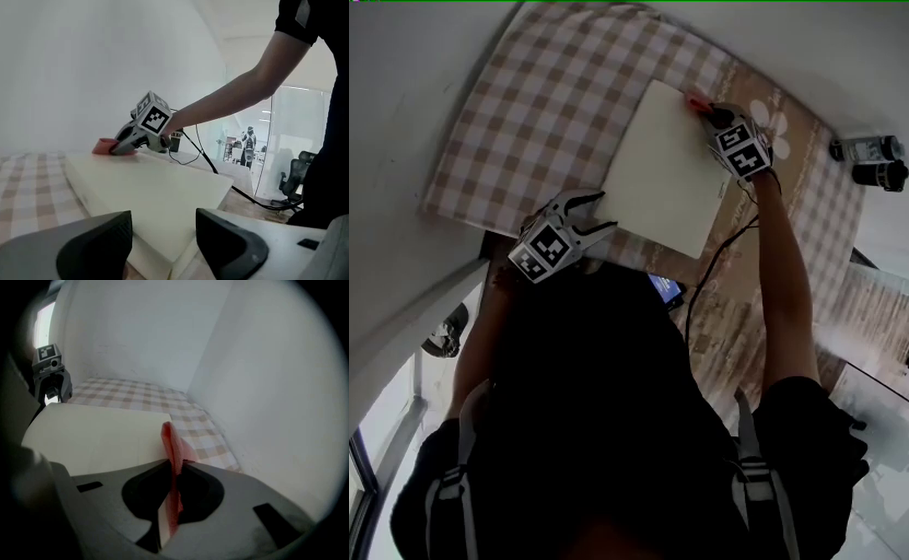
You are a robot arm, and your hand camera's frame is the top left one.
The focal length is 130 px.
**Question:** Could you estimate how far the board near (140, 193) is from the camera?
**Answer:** 132 millimeters

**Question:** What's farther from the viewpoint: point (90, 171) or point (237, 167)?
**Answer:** point (237, 167)

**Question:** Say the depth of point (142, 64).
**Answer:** 692 millimeters

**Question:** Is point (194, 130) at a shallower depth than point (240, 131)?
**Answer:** yes

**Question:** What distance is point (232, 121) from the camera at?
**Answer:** 3034 millimeters

